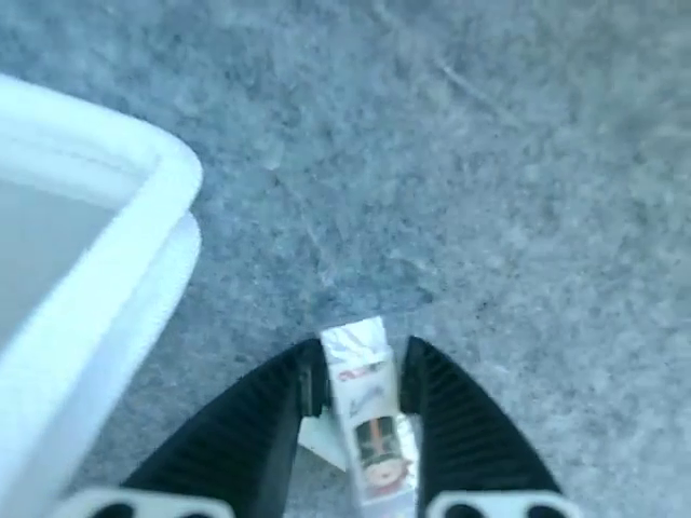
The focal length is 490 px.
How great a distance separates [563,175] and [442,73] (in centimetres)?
3.9

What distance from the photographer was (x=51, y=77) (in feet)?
0.377

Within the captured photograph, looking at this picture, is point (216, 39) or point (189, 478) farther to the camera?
point (216, 39)

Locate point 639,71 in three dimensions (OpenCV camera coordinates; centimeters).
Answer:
(6.6, -4.4, 11.4)

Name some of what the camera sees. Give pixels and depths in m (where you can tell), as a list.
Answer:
- white mesh pouch (87, 260)
- small printed packet (369, 433): 0.121 m

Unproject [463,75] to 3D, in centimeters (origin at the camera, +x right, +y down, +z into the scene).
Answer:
(2.5, -4.3, 11.4)

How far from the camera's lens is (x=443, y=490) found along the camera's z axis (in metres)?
0.080

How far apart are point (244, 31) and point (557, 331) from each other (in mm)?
110

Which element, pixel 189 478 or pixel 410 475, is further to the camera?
pixel 410 475

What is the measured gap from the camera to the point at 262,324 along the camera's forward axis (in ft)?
0.436

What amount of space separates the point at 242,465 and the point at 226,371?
0.055m

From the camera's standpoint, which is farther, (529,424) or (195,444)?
(529,424)

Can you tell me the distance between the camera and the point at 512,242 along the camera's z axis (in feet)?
0.414

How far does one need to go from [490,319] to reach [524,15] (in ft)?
0.246

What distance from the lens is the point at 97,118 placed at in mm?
116

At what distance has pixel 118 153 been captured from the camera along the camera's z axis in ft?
0.388

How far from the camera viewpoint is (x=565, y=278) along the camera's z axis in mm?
129

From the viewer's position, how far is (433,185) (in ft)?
0.400
